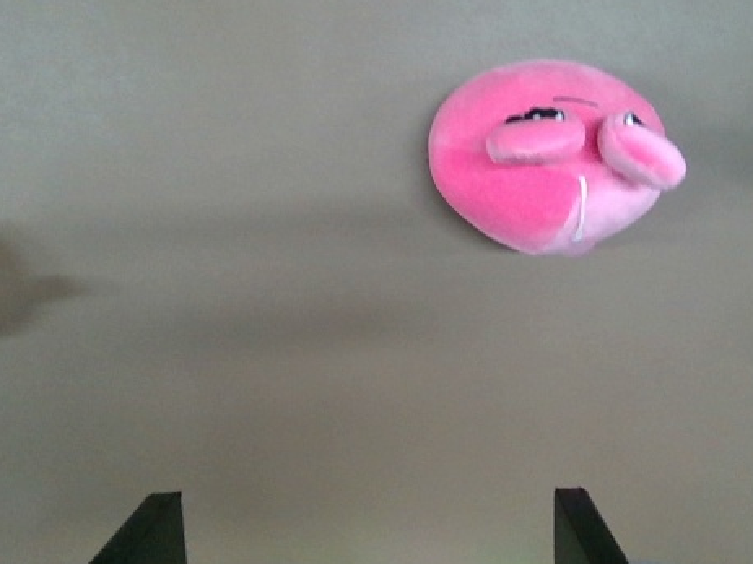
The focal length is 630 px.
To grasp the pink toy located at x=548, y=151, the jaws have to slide right.
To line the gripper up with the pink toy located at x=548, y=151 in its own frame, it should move 10.2 cm to the right and 10.9 cm up.
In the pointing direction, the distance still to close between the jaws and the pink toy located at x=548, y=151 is 25.6 cm.
